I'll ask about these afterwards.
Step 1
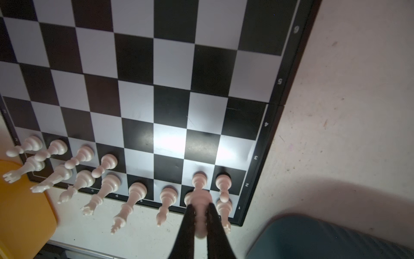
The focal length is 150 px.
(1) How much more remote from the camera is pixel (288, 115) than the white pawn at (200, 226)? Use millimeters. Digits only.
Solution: 53
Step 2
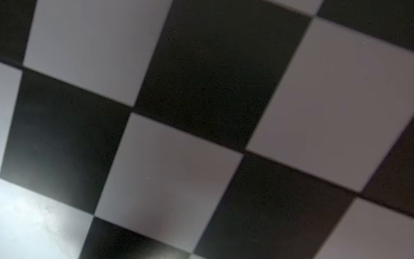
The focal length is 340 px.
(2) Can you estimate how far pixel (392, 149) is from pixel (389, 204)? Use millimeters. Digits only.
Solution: 14
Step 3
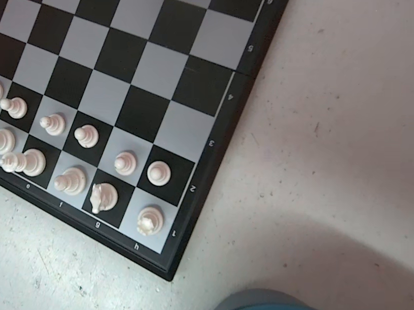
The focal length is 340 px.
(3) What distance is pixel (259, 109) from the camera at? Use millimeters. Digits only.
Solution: 263
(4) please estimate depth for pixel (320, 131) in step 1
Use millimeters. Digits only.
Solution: 137
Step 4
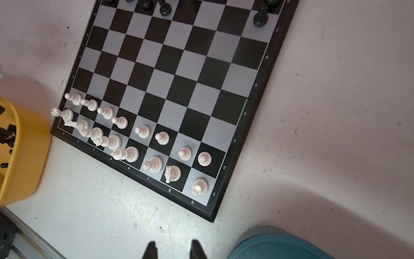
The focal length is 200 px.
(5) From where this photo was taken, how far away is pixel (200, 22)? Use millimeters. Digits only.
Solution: 262
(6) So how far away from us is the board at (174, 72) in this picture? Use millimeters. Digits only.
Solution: 258
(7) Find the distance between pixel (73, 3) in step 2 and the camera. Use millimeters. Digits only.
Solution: 84
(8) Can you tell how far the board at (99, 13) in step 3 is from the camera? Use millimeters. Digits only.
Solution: 245
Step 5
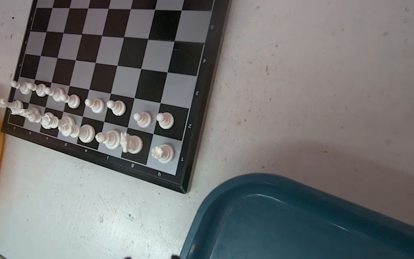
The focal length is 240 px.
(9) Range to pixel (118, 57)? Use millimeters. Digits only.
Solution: 267
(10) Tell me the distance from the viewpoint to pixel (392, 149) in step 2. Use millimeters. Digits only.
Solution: 108
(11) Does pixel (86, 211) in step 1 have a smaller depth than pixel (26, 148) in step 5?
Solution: Yes.
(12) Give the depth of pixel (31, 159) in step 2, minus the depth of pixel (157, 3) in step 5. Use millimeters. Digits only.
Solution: -177
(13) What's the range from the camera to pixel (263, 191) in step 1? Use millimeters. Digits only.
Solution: 170
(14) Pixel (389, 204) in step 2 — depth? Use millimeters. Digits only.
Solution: 112
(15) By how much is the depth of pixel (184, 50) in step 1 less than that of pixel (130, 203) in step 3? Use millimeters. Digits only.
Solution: 131
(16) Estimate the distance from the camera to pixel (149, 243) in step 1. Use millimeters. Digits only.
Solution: 237
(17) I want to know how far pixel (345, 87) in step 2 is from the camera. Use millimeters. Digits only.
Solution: 102
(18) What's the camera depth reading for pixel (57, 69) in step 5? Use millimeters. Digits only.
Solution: 279
